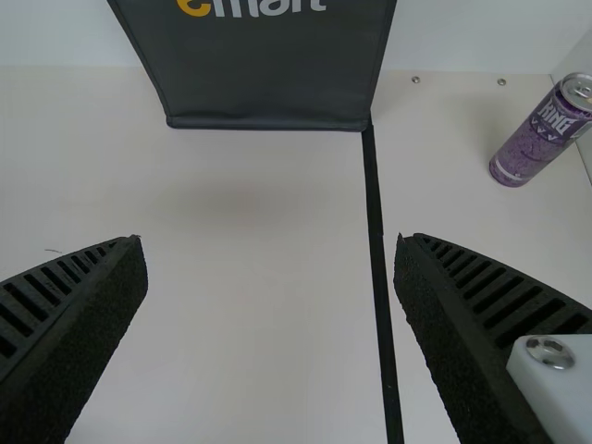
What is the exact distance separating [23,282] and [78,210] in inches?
17.98

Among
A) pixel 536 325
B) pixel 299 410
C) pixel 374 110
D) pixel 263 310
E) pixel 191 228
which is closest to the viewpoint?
pixel 536 325

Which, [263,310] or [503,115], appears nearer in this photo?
[263,310]

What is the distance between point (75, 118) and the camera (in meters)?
0.542

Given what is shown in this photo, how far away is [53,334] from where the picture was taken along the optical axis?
7.1 centimetres

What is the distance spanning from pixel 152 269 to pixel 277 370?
0.633 ft

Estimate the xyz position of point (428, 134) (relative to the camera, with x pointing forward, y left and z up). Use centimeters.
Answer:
(54.1, -19.7, 13.0)

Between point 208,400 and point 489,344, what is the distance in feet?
1.245

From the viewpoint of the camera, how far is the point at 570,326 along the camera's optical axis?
0.071 metres

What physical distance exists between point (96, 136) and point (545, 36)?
0.685m

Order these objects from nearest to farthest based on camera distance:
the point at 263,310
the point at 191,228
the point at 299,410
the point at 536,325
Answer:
the point at 536,325, the point at 299,410, the point at 263,310, the point at 191,228

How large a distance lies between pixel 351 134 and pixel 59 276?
0.493 meters

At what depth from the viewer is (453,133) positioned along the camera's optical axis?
1.780 ft

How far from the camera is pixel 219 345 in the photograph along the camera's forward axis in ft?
1.337

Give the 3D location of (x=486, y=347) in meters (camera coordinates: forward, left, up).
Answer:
(0.068, -0.036, -0.024)

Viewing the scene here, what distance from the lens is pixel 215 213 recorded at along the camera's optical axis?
18.84 inches

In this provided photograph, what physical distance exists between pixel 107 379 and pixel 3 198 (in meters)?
0.292

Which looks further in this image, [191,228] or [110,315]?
[191,228]

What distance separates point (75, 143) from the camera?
0.523 m

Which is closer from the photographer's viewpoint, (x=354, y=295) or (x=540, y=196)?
(x=354, y=295)

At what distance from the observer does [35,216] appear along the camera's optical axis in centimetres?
47.2

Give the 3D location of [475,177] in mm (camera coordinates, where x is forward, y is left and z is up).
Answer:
(510, -253, 63)

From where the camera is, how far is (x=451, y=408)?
7.6 cm
